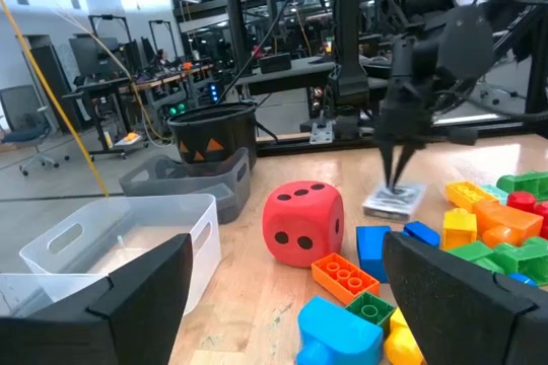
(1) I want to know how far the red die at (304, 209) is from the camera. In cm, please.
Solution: 35.2
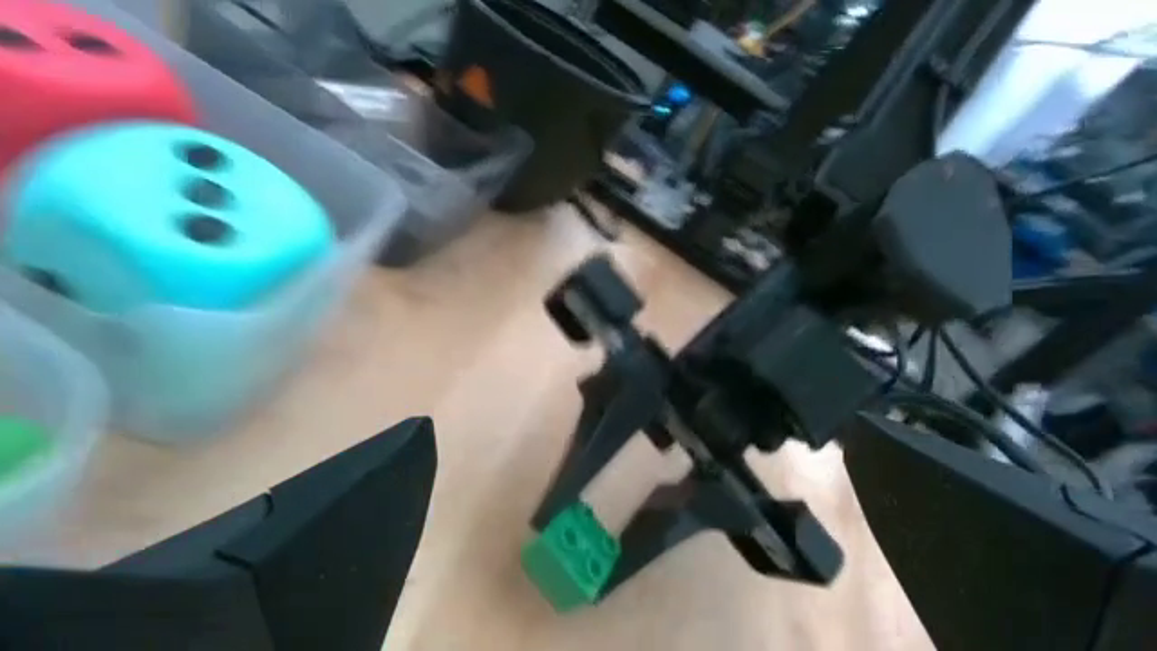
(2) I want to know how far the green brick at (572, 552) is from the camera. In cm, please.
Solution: 23.7
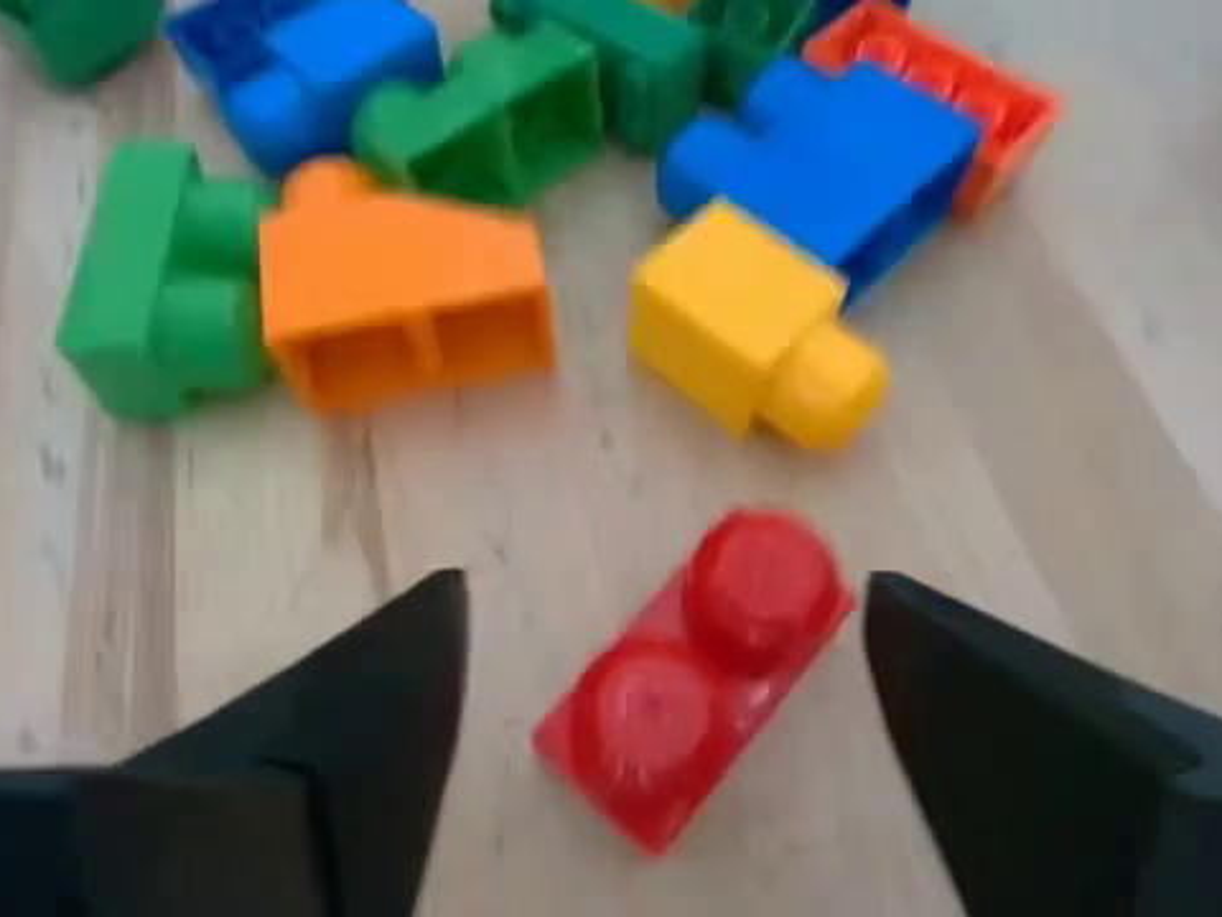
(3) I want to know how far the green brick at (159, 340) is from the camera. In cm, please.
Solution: 18.1
